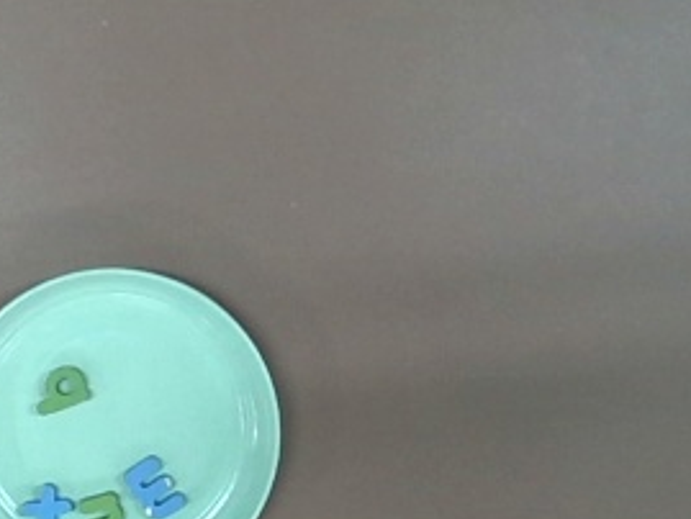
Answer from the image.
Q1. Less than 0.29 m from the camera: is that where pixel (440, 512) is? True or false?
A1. false

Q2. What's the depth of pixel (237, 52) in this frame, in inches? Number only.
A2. 24

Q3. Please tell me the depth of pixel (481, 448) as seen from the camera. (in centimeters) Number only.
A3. 65

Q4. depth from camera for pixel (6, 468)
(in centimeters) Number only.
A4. 59

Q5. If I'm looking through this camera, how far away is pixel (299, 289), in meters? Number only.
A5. 0.63

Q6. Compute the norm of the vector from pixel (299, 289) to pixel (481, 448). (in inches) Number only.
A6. 6

